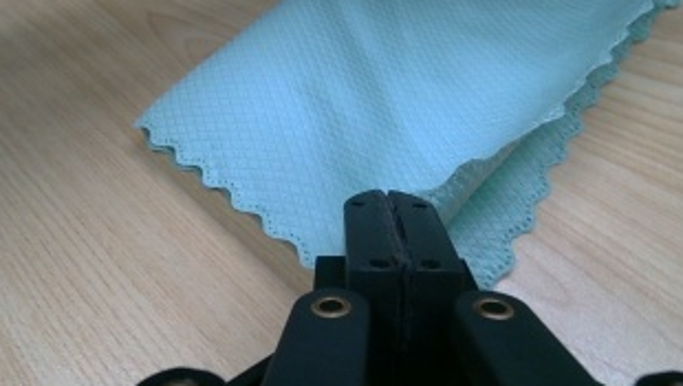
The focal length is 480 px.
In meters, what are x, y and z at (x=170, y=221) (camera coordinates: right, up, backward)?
(-0.052, -0.009, -0.144)

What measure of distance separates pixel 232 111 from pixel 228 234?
0.04 m

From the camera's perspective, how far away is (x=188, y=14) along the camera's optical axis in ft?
0.69

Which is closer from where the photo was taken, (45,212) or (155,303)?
(155,303)

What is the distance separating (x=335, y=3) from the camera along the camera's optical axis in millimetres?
178

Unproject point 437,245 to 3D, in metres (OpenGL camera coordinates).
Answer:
(0.018, -0.010, -0.088)

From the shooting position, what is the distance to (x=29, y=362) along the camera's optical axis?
121 mm

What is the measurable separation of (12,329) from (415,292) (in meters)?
0.11

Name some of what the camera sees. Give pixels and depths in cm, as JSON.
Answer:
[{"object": "cloth", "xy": [430, 51], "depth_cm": 17.4}]

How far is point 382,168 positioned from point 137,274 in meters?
0.08

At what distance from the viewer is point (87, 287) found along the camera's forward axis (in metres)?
0.13

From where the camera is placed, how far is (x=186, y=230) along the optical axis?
5.58 inches

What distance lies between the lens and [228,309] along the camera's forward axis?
125mm

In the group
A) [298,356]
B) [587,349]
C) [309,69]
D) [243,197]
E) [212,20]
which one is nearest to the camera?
[298,356]

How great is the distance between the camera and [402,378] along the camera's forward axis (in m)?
0.08

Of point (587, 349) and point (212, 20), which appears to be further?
point (212, 20)

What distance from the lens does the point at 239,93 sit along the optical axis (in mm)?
150

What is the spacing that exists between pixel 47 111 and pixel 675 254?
0.21m
